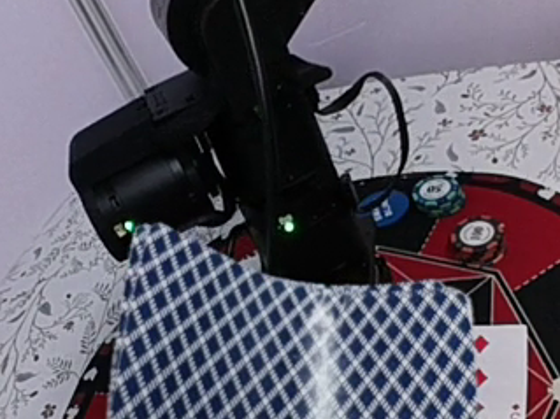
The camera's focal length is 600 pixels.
Of the surface at (248, 34) and the surface at (315, 300), the one with the larger depth is the surface at (248, 34).
The z-distance from the camera to the surface at (416, 411) is 8.6 cm.
Measured from the camera, the surface at (216, 62) is 24.5 cm away.
The distance from the surface at (216, 62) to the surface at (248, 34) is 1.8 cm.
Relative to the surface at (308, 393), the surface at (297, 71) is further back by 19.6 cm.
